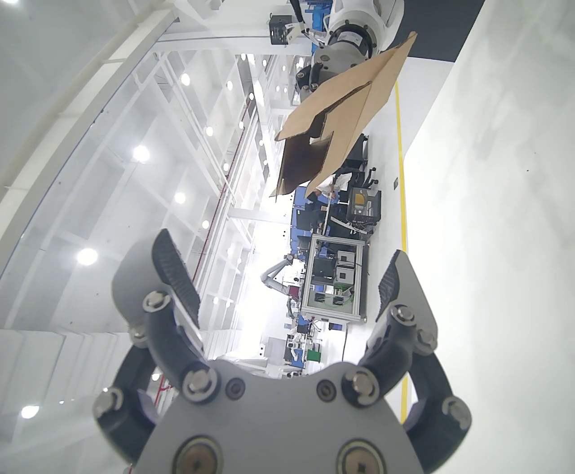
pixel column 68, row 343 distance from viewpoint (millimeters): 3967
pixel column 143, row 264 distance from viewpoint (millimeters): 85
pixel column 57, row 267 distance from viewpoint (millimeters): 3916
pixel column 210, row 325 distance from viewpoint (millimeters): 7969
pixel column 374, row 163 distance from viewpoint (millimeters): 3617
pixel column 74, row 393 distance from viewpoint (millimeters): 4040
